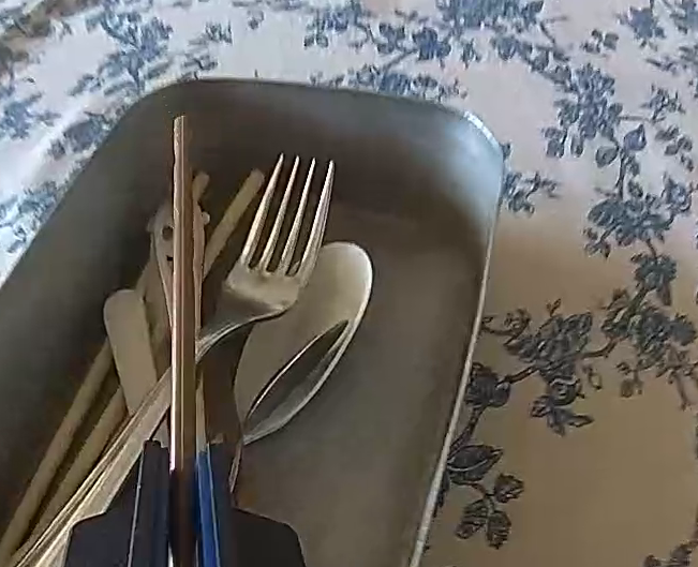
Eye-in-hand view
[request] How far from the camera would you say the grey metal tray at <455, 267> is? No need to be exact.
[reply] 22 centimeters.
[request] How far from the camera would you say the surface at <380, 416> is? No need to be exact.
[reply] 19 centimeters.
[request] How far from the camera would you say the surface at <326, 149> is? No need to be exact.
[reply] 22 centimeters.
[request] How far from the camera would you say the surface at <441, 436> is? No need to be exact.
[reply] 19 centimeters.
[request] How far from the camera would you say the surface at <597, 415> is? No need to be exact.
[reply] 19 centimeters.
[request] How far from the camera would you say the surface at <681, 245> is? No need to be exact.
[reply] 23 centimeters.
